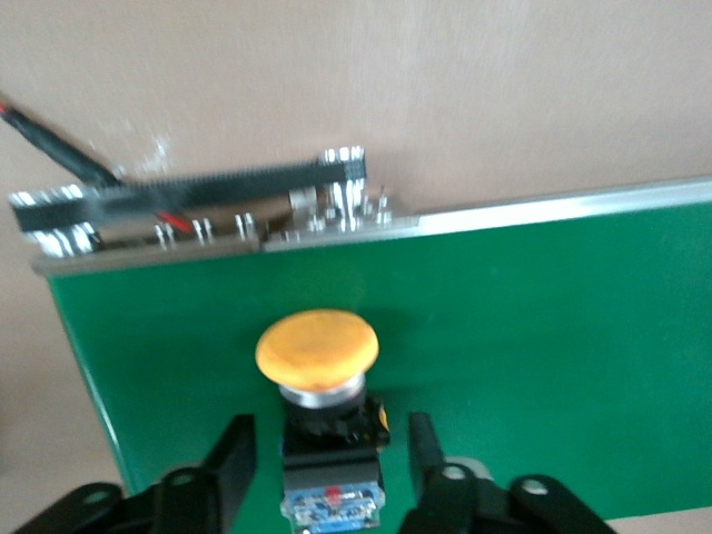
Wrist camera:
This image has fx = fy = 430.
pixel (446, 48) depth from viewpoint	19.4 cm
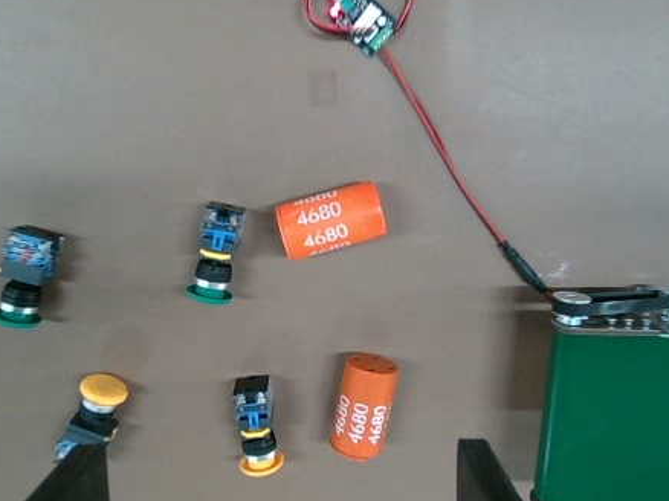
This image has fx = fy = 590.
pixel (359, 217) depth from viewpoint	45.8 cm
